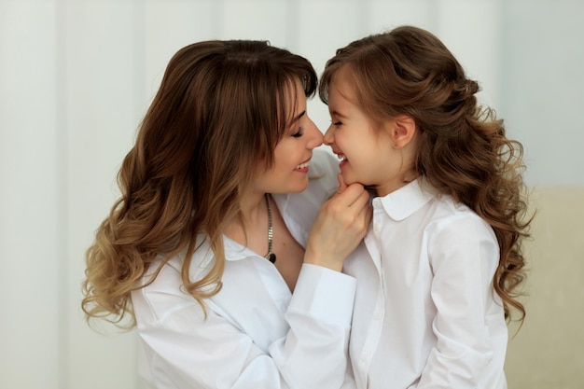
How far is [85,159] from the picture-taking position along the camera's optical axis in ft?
6.88

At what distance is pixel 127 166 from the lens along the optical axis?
4.91 ft

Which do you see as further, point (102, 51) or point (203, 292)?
point (102, 51)

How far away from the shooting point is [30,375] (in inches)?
84.0

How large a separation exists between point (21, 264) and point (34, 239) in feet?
0.25

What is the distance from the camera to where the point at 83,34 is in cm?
207

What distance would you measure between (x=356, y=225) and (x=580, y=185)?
2.81 ft

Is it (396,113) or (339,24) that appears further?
(339,24)

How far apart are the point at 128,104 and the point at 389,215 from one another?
95 centimetres

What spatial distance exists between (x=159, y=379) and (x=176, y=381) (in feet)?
0.14

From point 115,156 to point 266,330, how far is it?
0.82m

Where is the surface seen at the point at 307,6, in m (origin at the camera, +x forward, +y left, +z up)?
(2.03, -0.04, 0.49)

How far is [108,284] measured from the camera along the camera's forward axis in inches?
58.7

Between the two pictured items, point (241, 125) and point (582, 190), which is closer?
point (241, 125)

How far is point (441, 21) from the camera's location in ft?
6.57

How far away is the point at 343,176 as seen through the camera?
1.46 m

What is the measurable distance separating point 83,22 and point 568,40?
1336 mm

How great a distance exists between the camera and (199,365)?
4.62ft

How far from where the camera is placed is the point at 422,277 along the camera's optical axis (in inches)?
52.4

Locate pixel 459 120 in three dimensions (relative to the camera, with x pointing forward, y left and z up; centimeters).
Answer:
(139, -30, 13)

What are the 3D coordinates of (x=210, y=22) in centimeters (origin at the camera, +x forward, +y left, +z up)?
(205, 22, 46)
